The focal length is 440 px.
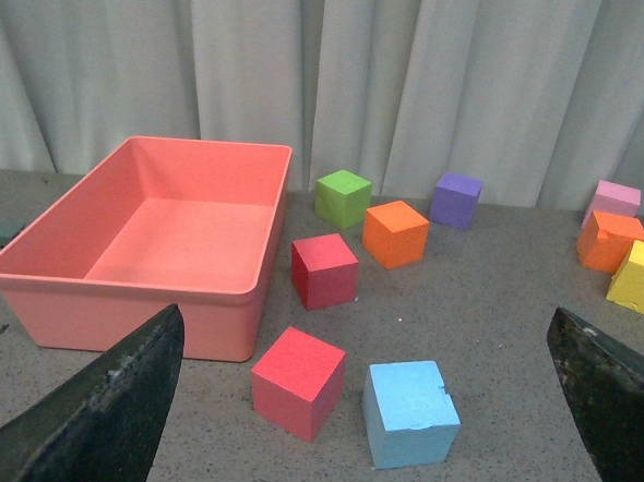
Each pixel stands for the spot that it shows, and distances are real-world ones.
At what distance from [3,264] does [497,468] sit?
46.7cm

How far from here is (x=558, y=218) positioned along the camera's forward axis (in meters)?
0.717

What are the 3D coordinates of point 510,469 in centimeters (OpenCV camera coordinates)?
(15.7, 19.1, 35.9)

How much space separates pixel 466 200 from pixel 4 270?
0.563 m

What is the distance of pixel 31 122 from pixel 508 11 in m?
0.762

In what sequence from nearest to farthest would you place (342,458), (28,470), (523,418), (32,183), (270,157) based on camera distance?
(28,470), (342,458), (523,418), (270,157), (32,183)

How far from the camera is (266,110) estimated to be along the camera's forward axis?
68.3 centimetres

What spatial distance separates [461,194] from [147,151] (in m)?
0.471

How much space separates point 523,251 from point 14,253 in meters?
0.624

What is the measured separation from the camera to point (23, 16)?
647mm

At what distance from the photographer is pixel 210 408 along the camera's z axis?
39.1cm

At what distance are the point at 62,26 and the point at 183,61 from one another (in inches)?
7.32

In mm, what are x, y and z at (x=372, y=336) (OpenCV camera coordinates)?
(56, 105, 477)

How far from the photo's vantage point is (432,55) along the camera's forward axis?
610mm

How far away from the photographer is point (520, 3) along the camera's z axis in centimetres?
58.0

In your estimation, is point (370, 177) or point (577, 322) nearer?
point (577, 322)

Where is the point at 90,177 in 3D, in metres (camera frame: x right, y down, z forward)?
(-0.285, -0.078, 0.531)

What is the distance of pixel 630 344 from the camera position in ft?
1.590

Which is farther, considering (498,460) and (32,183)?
(32,183)

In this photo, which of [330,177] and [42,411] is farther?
[330,177]

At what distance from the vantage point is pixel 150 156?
65.8 centimetres

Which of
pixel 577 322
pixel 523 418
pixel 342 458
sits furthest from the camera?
pixel 523 418

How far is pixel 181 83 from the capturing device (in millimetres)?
682
